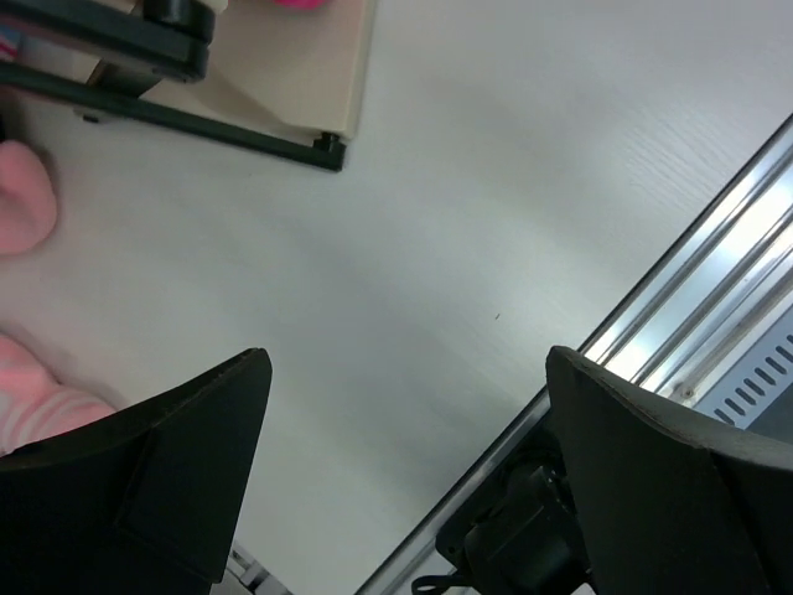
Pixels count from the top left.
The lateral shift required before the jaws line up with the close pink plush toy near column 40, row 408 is 29.9 cm left.
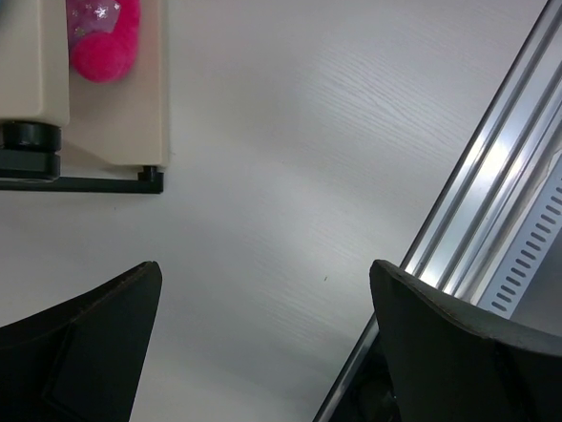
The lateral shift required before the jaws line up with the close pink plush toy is 13.6 cm left.
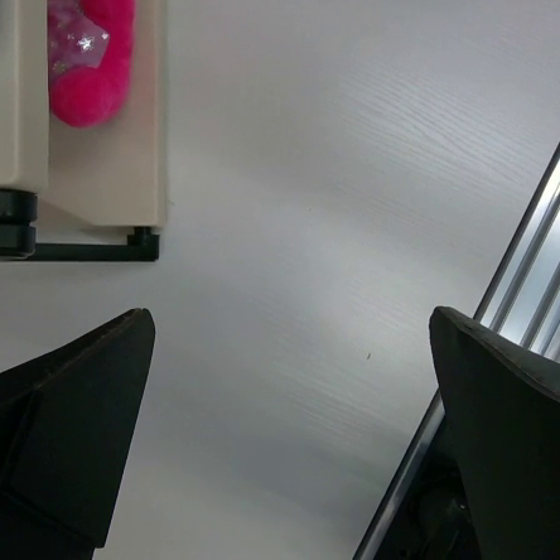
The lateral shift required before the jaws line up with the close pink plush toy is 13.6 cm left.
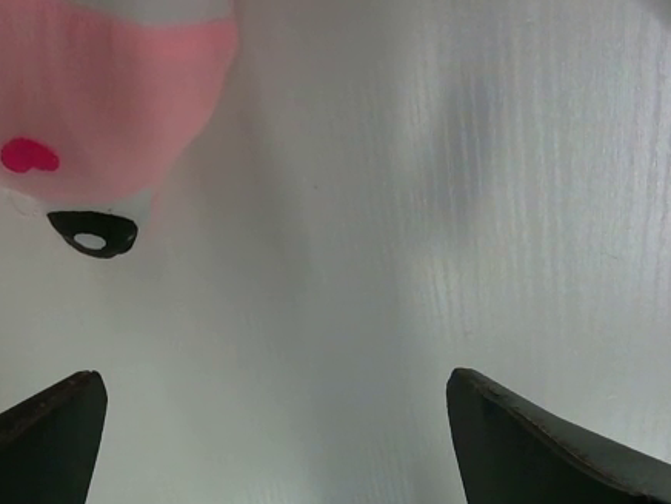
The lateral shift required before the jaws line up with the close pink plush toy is 5.1 cm left.
